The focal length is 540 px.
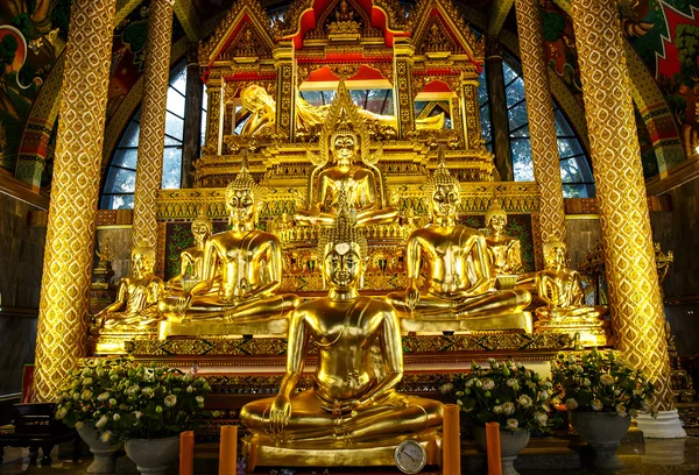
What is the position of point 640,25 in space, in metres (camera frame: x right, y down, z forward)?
(4.29, -3.14, 8.03)

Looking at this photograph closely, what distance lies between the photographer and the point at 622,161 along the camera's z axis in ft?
15.8

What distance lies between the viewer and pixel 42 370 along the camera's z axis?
4.60 meters

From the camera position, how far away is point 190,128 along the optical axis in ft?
36.2

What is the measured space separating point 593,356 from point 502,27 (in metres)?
10.1

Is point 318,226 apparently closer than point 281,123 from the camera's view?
Yes

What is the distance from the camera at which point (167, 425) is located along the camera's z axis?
110 inches

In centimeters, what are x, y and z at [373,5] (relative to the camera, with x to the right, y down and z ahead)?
(39, -377, 884)

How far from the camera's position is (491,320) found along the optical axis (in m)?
3.82

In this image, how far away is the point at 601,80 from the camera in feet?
16.5

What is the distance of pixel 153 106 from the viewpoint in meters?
7.32

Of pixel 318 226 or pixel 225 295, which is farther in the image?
pixel 318 226

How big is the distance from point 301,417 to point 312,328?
502 mm

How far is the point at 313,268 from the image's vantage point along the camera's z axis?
5918 millimetres

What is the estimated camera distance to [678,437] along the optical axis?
413 cm

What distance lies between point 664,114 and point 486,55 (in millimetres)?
4116

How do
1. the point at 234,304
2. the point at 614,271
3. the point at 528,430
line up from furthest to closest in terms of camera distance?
the point at 614,271 → the point at 234,304 → the point at 528,430

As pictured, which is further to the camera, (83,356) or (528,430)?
(83,356)

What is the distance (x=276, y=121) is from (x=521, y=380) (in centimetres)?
622

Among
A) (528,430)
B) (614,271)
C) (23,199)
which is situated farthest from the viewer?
(23,199)

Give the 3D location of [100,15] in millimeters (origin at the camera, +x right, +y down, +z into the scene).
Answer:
(-2478, -2211, 5426)

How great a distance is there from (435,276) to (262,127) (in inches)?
219

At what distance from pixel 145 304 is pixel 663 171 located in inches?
294
